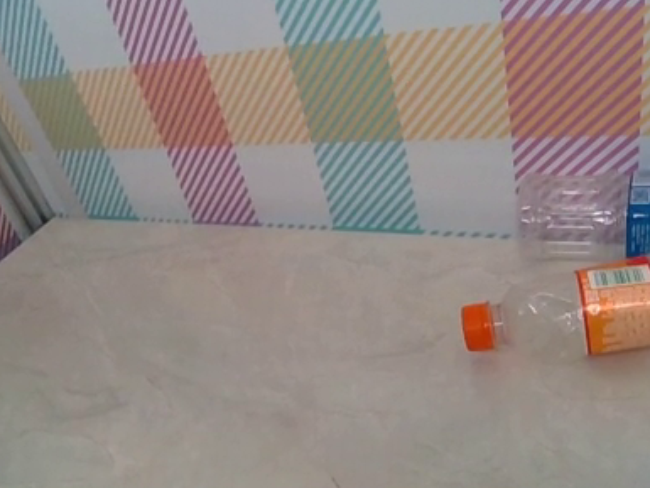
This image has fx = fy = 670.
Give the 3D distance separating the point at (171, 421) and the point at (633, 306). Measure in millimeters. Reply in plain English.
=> The 3D distance between the point at (171, 421) and the point at (633, 306) comes to 309 mm.
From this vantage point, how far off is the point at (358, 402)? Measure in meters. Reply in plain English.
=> The camera is separated from the point at (358, 402) by 0.433 m.
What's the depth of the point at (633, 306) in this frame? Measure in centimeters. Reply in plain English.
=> The camera is separated from the point at (633, 306) by 37.7 cm.
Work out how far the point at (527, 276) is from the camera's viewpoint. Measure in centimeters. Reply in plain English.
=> In camera coordinates, the point at (527, 276) has a depth of 49.9 cm.
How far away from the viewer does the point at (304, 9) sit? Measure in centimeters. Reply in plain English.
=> The estimated depth of the point at (304, 9) from the camera is 53.1 cm.
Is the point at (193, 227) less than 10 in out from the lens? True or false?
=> false
